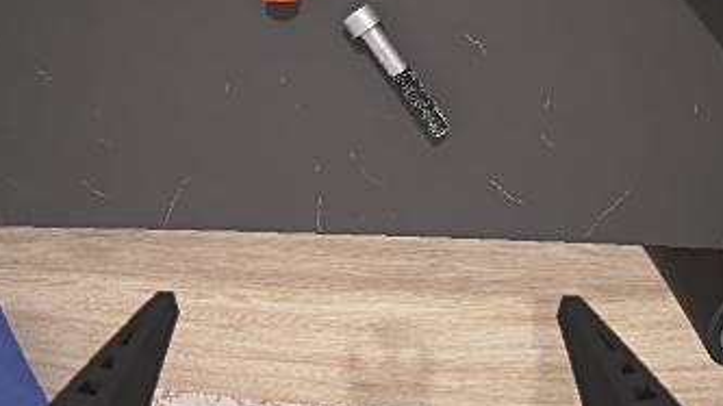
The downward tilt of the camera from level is 64 degrees.
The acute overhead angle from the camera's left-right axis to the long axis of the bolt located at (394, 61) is 54 degrees.
